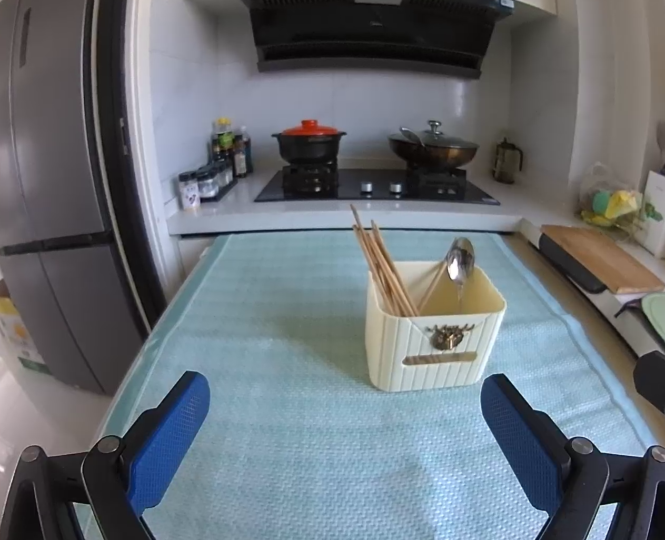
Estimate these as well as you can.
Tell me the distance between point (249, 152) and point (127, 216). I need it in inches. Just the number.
25.2
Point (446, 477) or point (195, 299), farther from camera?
point (195, 299)
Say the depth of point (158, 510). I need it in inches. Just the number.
9.3
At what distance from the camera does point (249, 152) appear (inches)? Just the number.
49.6
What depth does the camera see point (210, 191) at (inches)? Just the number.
37.0
